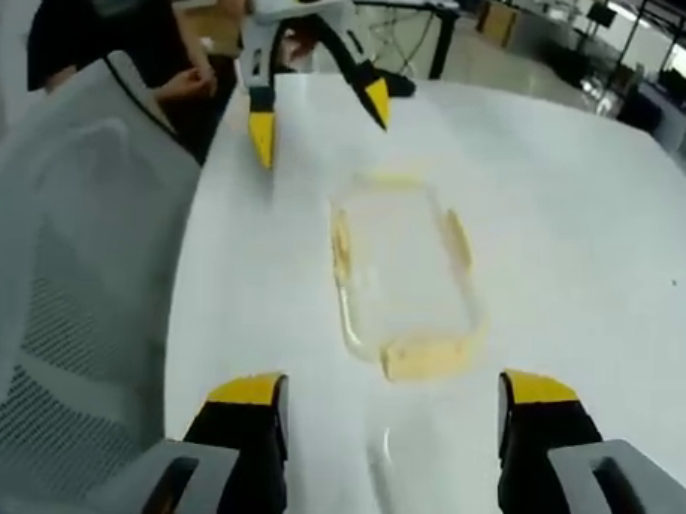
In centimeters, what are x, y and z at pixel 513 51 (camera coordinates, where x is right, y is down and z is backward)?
(237.3, -294.9, -334.9)

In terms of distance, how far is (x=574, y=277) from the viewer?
263 millimetres

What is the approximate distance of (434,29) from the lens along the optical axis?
70.7 centimetres

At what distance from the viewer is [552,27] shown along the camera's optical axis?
2.89 metres

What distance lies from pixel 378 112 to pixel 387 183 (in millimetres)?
86

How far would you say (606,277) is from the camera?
26.4cm

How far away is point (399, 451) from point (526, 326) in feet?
0.49

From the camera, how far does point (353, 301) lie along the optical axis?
241mm

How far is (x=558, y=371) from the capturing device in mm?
206

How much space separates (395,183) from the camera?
1.065 ft

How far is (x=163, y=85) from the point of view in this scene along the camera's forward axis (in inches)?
24.72

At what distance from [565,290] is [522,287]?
5.3cm

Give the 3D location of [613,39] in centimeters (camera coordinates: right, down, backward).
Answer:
(368.5, -300.3, -236.5)

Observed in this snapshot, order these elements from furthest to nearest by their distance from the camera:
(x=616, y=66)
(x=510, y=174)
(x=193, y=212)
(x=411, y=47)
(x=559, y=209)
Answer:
(x=616, y=66)
(x=411, y=47)
(x=510, y=174)
(x=559, y=209)
(x=193, y=212)

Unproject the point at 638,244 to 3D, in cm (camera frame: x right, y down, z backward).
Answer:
(40.9, -0.5, -29.9)

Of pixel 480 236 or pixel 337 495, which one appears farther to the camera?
pixel 480 236

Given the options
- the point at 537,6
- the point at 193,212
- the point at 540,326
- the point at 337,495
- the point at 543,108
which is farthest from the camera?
the point at 537,6

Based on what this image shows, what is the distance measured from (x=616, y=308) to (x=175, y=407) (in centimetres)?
40.9

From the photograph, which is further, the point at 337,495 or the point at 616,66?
the point at 616,66

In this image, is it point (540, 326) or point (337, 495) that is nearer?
point (337, 495)

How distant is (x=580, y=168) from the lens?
39.3cm

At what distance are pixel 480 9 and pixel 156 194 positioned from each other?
5.53 meters

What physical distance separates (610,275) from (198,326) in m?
0.41
